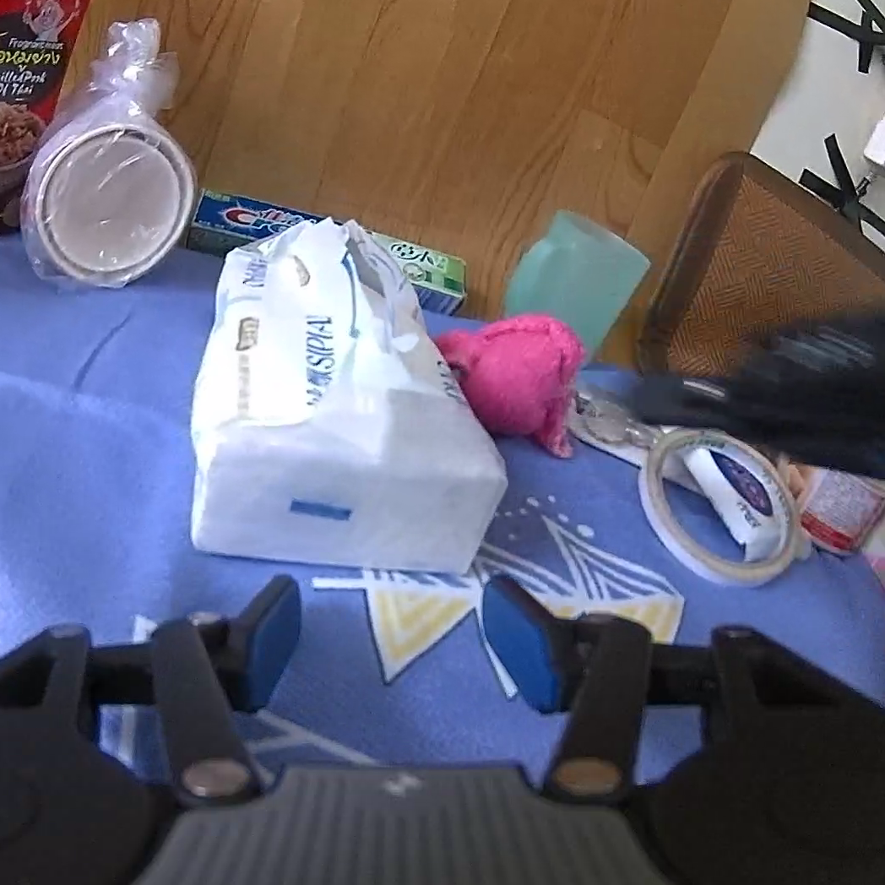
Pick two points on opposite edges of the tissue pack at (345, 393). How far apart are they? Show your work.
True size ≈ 7.9 cm
Edges: (195, 385), (466, 401)
Size in pixels = sqrt((466 - 195)^2 + (401 - 385)^2) = 271 px
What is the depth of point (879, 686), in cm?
21.9
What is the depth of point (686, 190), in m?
0.492
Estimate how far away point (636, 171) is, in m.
0.479
